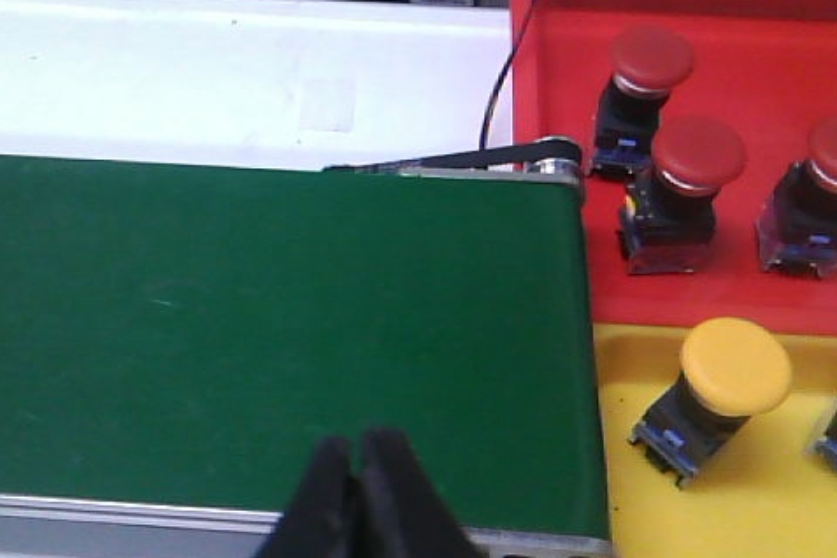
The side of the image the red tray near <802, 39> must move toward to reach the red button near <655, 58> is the left.
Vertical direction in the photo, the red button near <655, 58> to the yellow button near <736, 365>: down.
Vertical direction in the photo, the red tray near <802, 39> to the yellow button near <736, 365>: down.
